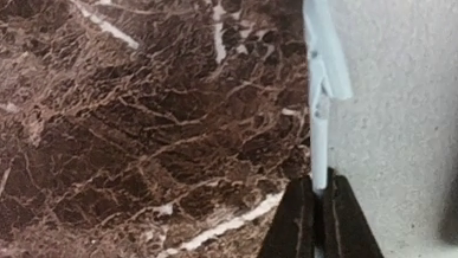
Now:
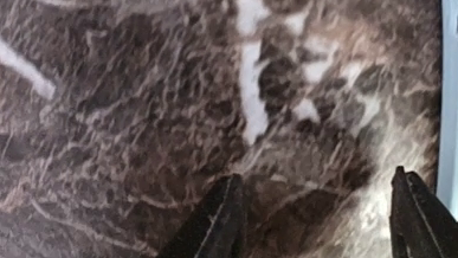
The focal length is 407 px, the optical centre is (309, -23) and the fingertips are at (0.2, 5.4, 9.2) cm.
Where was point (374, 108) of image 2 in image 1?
[272, 48]
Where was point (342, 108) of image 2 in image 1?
[257, 48]
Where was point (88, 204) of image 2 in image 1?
[146, 94]
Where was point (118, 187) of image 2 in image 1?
[161, 85]
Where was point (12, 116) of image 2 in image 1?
[117, 58]
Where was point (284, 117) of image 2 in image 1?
[232, 52]
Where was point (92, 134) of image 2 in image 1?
[153, 62]
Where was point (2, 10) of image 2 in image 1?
[117, 16]
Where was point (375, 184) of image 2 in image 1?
[276, 84]
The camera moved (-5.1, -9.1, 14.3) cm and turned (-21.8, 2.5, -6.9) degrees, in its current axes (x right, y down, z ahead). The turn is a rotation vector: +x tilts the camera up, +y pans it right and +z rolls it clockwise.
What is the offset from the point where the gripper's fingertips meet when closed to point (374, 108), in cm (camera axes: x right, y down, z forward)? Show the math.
Match in image 1: (272, 48)
Lens distortion: small
With the camera's turn undone = (272, 48) rotated by (21.8, -2.5, 6.9) degrees = (255, -115)
Shift in y = -115 - 108 = -223 px
Pixels from centre = -115 - (-23) = -92 px
Depth = (focal length * move down - pixels from centre * move ahead) / shift = (407 * (-9.1) - (-92) * 14.3) / (-223) = (-3703.7 - (-1315.6)) / (-223) = -2388.1 / (-223) = 10.7 cm
Right of the camera ≈ 1.8 cm
Down from the camera ≈ 3.6 cm
From the fingertips = (right, down, depth) - fingertips = (1.8, 3.6, 10.7) - (0.2, 5.4, 9.2) = (1.6, -1.8, 1.5) cm
Between the fingers? no
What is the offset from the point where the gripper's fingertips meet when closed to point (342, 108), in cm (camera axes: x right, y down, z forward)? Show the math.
Match in image 1: (257, 48)
Lens distortion: small
With the camera's turn undone = (257, 48) rotated by (21.8, -2.5, 6.9) degrees = (239, -117)
Shift in y = -117 - 108 = -225 px
Pixels from centre = -117 - (-23) = -94 px
Depth = (focal length * move down - pixels from centre * move ahead) / shift = (407 * (-9.1) - (-94) * 14.3) / (-225) = (-3703.7 - (-1344.2)) / (-225) = -2359.5 / (-225) = 10.5 cm
Right of the camera = (x - centre x) * depth / focal length = (342 - 309) * 10.5 / 407 = 0.9 cm
Down from the camera = (y - centre y) * depth / focal length = (108 - (-23)) * 10.5 / 407 = 3.4 cm
From the fingertips = (right, down, depth) - fingertips = (0.9, 3.4, 10.5) - (0.2, 5.4, 9.2) = (0.7, -2.0, 1.3) cm
Between the fingers? no
